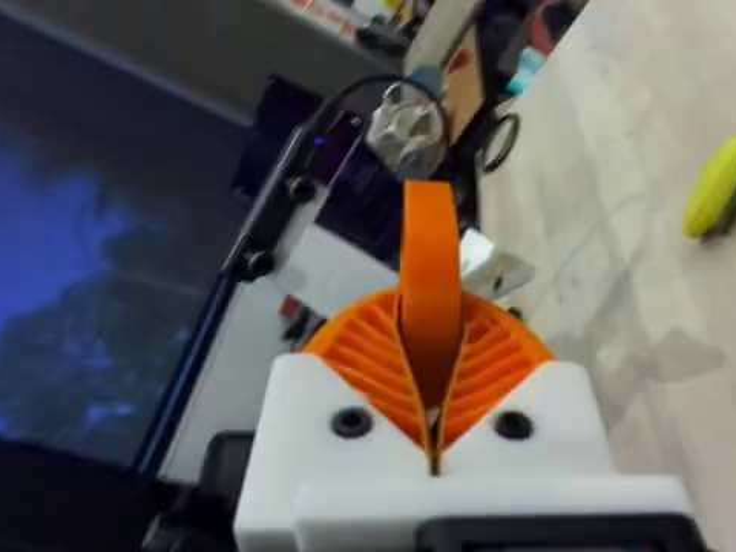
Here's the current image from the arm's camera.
### Distance between the surface at (258, 31) and the surface at (707, 78) please
(in millimeters) Just the number.
2863

### Checking: how far is the surface at (594, 167) from my camera right now in millimeters? Just the number.
594

### Which is closer to the camera if you compare the surface at (729, 476) and the surface at (379, 175)?
surface at (729, 476)

### Please report the distance between the lens and the surface at (258, 31). (in millimeters) Just the number.
2972

